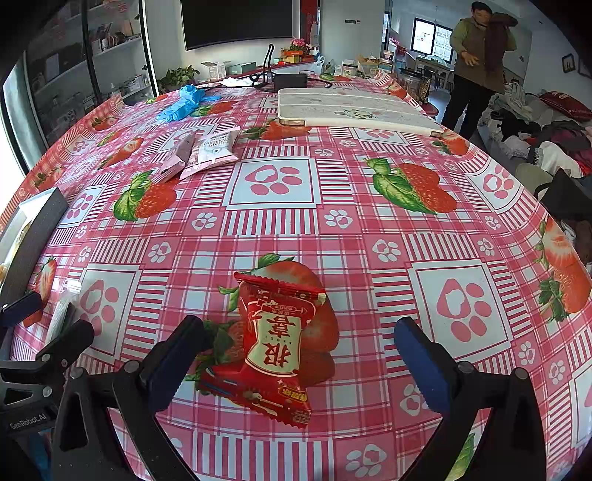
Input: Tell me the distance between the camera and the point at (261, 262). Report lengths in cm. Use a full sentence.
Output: The camera is separated from the point at (261, 262) by 13.5 cm.
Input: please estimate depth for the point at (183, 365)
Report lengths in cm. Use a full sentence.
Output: The distance from the camera to the point at (183, 365) is 8.0 cm.
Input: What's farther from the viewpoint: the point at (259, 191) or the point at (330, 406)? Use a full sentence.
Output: Between the point at (330, 406) and the point at (259, 191), the one that lies farther from the camera is the point at (259, 191).
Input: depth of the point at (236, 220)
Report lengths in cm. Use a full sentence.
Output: In camera coordinates, the point at (236, 220) has a depth of 15.6 cm.
